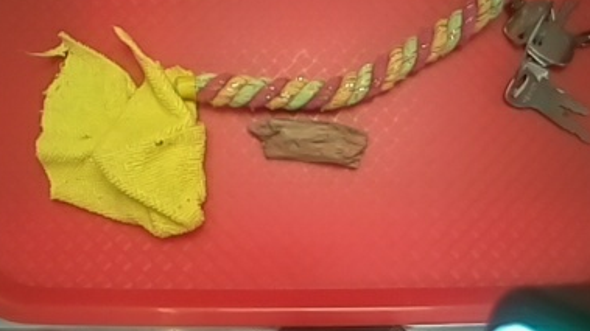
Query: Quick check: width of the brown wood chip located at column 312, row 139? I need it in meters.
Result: About 0.023 m.
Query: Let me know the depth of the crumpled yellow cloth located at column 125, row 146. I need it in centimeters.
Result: About 28.3 cm.
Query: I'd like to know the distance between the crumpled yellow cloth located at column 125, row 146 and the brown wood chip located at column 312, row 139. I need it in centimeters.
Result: About 10.3 cm.
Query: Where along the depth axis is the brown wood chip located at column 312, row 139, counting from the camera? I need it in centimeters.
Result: About 28.6 cm.
